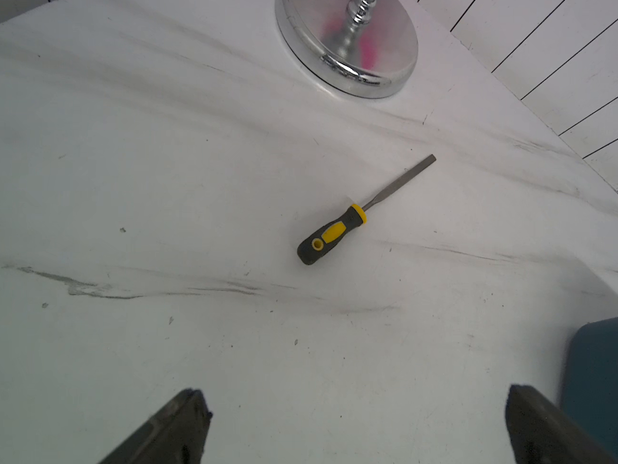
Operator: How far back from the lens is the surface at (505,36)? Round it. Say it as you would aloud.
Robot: Fifteen inches
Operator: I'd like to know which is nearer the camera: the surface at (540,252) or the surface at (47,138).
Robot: The surface at (47,138)
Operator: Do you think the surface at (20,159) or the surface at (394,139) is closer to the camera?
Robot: The surface at (20,159)
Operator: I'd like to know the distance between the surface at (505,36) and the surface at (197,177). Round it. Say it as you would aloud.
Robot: Sixteen inches
